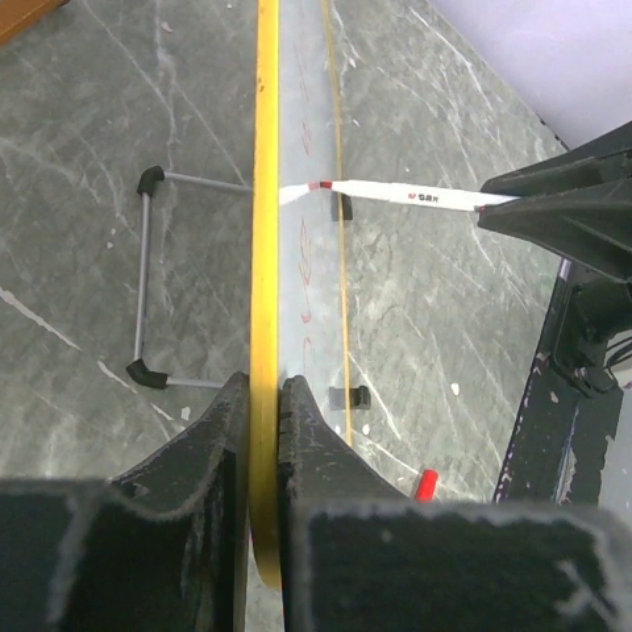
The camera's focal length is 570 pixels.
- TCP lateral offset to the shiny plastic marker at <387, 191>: right: 2.0in
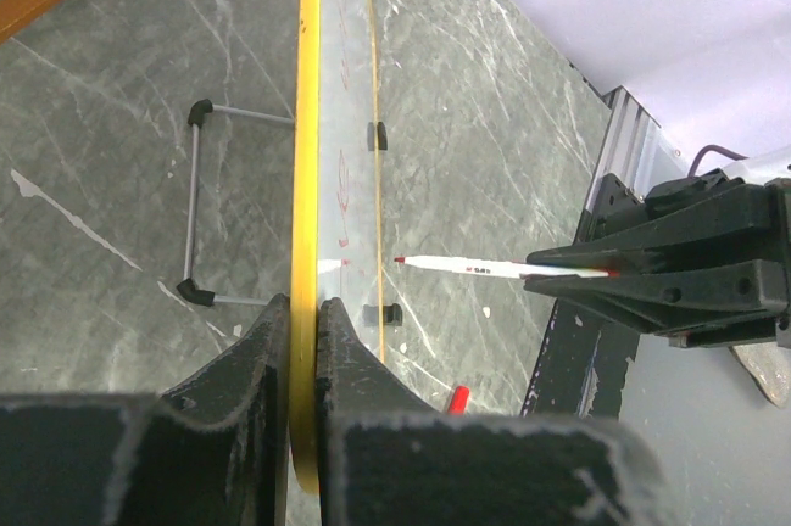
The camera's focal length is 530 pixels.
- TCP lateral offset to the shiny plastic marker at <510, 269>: right: 4.5in
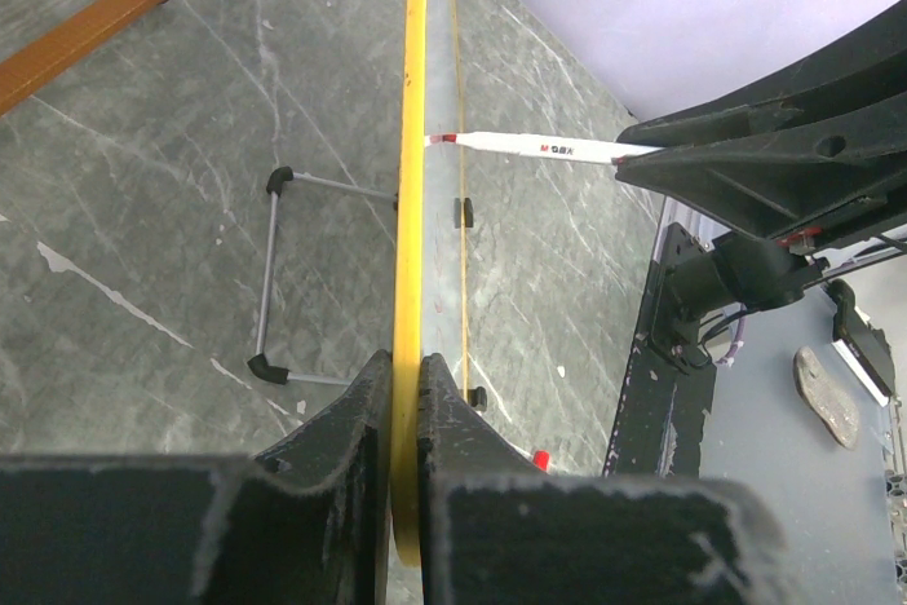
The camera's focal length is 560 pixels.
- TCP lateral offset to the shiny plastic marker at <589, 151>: right: 2.9in
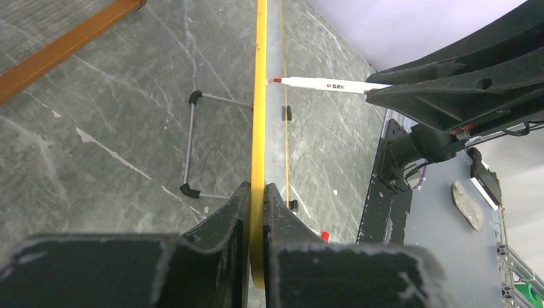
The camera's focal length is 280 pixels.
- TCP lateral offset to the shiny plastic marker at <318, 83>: right: 1.7in
